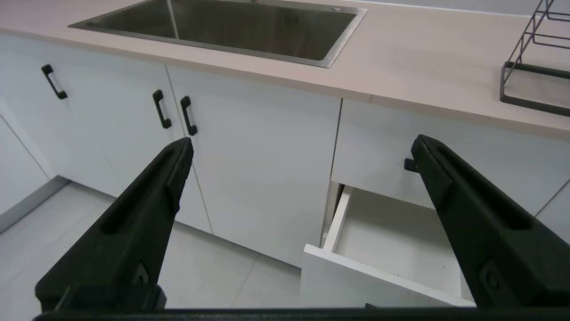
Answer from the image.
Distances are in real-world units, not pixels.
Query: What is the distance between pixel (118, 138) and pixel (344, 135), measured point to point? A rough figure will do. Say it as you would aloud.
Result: sixty-eight centimetres
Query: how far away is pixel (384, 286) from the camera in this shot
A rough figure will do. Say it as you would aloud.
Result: forty-nine centimetres
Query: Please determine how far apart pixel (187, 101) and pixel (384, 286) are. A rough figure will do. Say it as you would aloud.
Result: fifty-four centimetres
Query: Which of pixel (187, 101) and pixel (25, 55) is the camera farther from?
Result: pixel (25, 55)
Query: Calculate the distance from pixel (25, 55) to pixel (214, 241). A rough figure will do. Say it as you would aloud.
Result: eighty centimetres
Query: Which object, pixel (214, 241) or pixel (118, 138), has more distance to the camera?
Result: pixel (214, 241)
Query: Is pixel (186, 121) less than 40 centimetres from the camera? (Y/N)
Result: N
